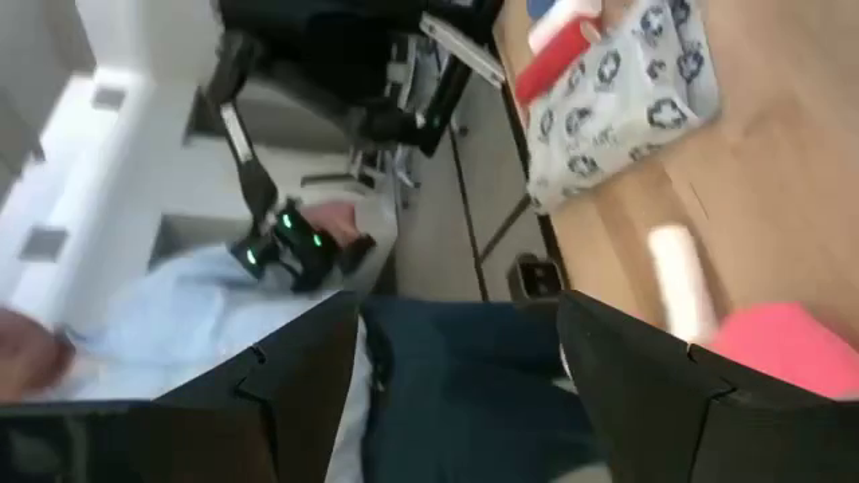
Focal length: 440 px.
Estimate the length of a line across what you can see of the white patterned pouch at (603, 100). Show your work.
Real size ≈ 16.8 cm
Edges: (529, 143), (706, 42)
Size in pixels = √((706 - 529)² + (143 - 42)²) = 204 px
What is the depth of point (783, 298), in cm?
24.6
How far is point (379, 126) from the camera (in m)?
0.76
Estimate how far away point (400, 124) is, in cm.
79.5
